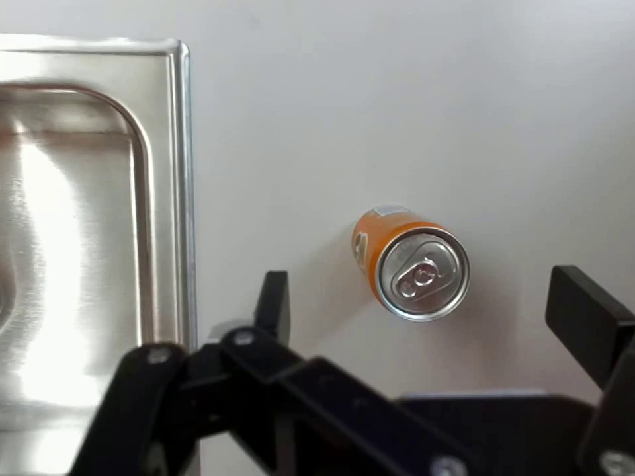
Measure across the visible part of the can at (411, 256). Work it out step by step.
Actual size ≈ 5.2 cm
Edge pixels: (386, 308), (429, 221)
Size in pixels = √((429 − 386)² + (308 − 221)²) = 97 px
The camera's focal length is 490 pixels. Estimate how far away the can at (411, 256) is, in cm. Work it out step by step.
Depth = focal length × actual size / size in pixels = 490 × 5.2 / 97 = 26.3 cm
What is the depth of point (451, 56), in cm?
34.6
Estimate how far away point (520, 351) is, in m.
0.388
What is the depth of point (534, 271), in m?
0.377
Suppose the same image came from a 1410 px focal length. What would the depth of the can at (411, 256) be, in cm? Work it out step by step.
Depth = focal length × actual size / size in pixels = 1410 × 5.2 / 97 = 75.6 cm
